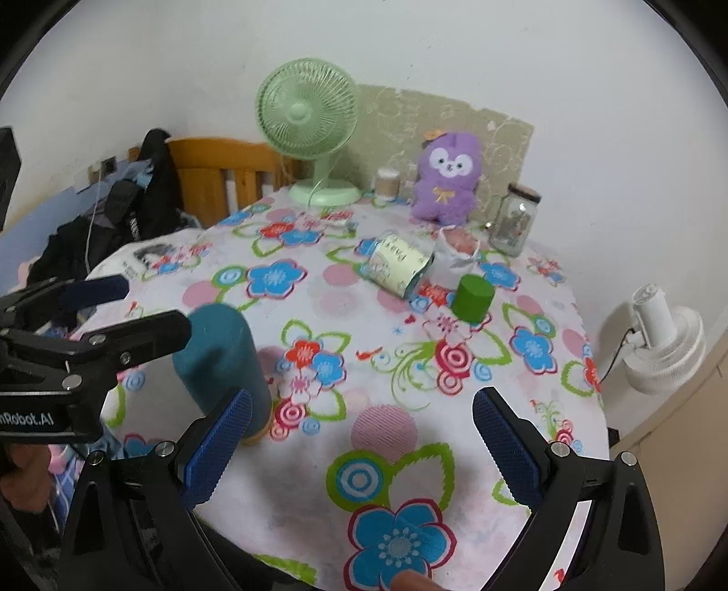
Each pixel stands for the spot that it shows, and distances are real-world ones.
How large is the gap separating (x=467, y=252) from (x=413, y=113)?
1.360 ft

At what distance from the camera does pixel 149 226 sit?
2.442 ft

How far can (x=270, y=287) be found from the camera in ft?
1.182

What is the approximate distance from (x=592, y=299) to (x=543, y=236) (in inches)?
10.13

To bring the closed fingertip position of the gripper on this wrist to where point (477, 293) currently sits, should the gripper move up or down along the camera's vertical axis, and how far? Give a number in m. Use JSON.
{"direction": "up", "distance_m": 0.058}

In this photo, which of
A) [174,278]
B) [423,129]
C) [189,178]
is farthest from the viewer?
[189,178]

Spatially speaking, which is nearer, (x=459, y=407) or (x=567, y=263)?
(x=459, y=407)

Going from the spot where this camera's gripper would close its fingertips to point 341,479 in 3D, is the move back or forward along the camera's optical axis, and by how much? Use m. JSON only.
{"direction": "forward", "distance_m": 0.066}

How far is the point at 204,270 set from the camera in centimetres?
37.4

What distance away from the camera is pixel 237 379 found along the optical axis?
156mm

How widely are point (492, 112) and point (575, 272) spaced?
0.464m

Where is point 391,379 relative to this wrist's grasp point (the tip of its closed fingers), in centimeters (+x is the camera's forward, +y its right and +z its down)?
(14.6, 2.9, 3.2)

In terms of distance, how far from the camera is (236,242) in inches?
17.36

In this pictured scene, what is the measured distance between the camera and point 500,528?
0.162 metres

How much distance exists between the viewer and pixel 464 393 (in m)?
0.268

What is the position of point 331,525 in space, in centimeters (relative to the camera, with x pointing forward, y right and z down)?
(16.4, -2.3, 16.1)

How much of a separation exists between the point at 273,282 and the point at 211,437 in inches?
12.39

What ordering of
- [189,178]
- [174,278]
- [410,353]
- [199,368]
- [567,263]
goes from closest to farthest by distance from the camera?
[199,368], [410,353], [174,278], [567,263], [189,178]

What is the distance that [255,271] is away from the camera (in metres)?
0.384

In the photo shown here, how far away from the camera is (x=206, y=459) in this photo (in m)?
0.069

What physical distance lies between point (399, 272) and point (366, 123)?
0.481 meters

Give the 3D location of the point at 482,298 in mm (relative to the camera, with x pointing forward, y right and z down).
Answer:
(325, 149, -15)

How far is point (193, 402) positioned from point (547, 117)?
0.796 meters

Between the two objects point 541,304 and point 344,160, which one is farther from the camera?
point 344,160

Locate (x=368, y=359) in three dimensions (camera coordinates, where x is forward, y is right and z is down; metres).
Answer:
(0.291, 0.007, 0.051)

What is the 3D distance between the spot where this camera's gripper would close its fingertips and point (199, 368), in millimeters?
94
